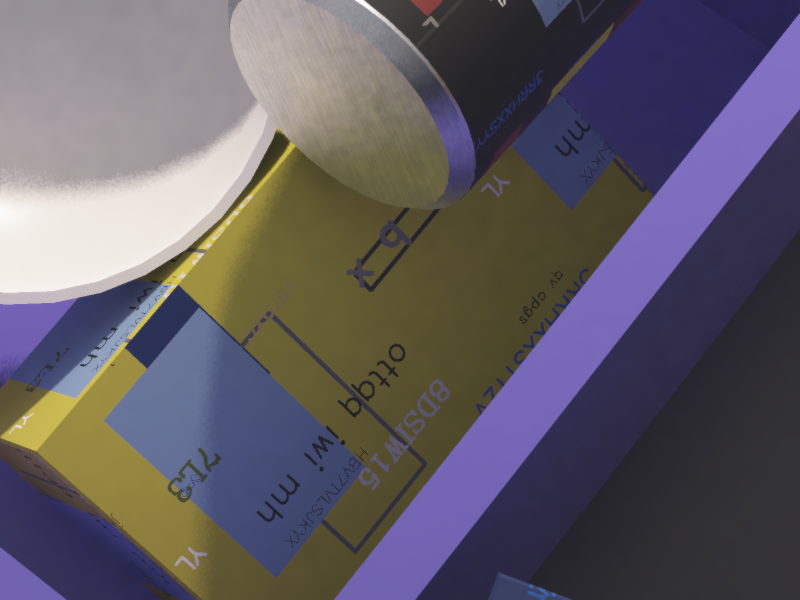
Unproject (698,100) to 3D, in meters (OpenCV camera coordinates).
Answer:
(0.090, -0.060, 0.727)

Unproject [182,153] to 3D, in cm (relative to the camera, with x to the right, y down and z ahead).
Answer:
(-5.8, -3.9, 64.1)

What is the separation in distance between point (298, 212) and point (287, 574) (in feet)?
0.306

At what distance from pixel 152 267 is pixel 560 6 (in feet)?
0.417

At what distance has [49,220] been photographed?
641 millimetres

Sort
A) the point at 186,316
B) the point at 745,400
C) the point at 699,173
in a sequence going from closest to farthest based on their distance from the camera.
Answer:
the point at 699,173
the point at 186,316
the point at 745,400

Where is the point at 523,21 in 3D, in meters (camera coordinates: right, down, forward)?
(0.028, -0.064, 0.554)

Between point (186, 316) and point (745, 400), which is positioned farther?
point (745, 400)

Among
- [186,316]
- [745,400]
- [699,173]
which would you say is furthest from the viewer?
[745,400]

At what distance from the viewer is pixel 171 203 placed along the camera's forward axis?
0.634 meters

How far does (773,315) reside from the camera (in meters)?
0.707

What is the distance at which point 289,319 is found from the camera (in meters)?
0.617

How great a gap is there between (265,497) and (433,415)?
0.052 metres

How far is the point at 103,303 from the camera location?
636 mm

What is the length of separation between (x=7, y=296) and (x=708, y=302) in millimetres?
182

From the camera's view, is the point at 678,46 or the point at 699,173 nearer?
the point at 699,173

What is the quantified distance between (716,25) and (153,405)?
234 millimetres

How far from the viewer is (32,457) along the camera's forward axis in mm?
598

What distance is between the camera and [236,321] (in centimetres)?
61.1

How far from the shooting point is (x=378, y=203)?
0.626 meters

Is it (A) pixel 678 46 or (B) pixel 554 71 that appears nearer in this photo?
(B) pixel 554 71

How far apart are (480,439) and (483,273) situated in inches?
4.97

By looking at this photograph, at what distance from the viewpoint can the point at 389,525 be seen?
24.90 inches
